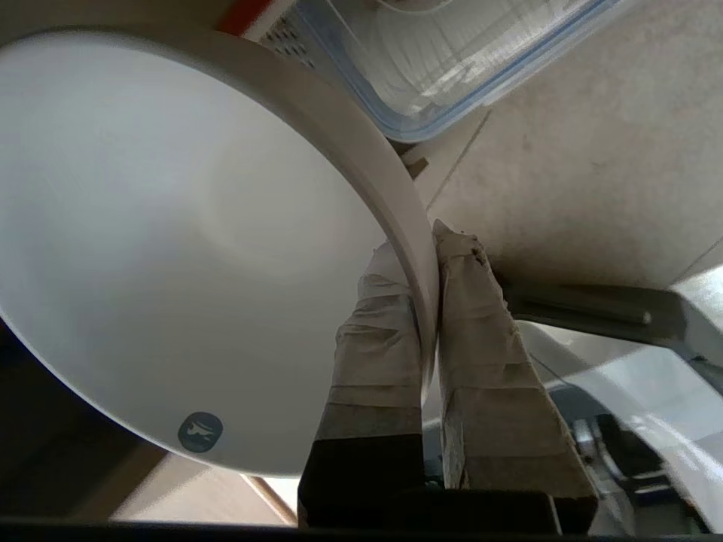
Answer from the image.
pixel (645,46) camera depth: 541 mm
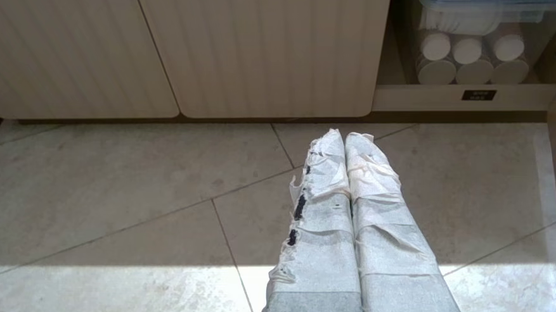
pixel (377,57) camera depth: 784 mm
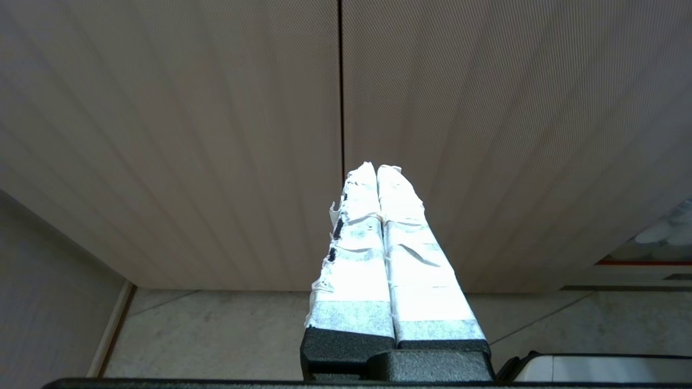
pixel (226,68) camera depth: 275 mm
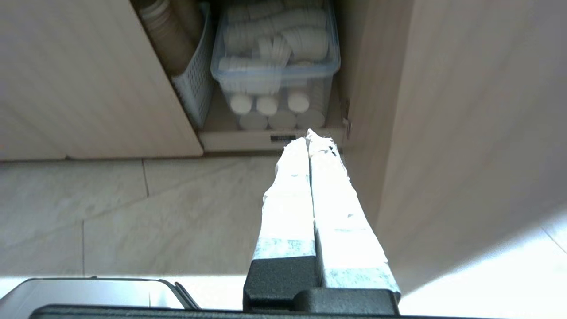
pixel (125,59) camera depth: 561 mm
